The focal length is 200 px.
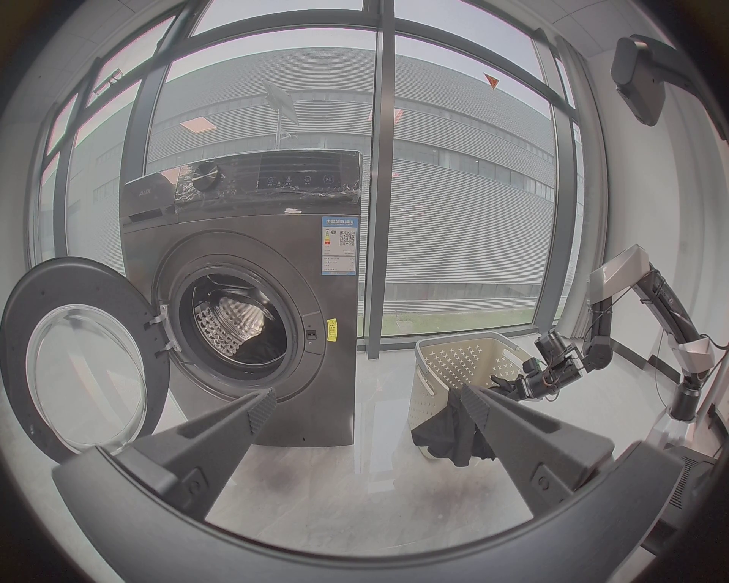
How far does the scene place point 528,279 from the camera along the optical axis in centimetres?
125.8

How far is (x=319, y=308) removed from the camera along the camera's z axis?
0.40 metres

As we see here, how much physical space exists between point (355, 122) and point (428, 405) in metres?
1.25

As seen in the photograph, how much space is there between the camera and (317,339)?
0.42 metres

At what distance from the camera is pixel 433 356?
25.40 inches

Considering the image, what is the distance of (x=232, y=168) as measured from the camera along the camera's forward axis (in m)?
0.29

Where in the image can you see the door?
(75, 358)

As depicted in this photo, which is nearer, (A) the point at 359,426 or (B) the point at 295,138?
(A) the point at 359,426

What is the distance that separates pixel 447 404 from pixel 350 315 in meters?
0.29

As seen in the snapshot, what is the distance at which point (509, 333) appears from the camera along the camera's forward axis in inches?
50.42

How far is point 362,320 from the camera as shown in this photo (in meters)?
1.14

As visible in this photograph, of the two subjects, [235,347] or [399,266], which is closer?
[235,347]

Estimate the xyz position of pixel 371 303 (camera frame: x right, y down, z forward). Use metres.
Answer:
(0.038, 0.060, 0.969)

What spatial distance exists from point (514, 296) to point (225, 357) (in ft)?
5.75

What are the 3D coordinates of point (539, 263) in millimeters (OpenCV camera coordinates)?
(1391, -222, 1229)

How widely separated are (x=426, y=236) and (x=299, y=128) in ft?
2.89

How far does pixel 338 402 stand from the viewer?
48.5 cm

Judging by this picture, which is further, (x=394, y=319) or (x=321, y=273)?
(x=394, y=319)
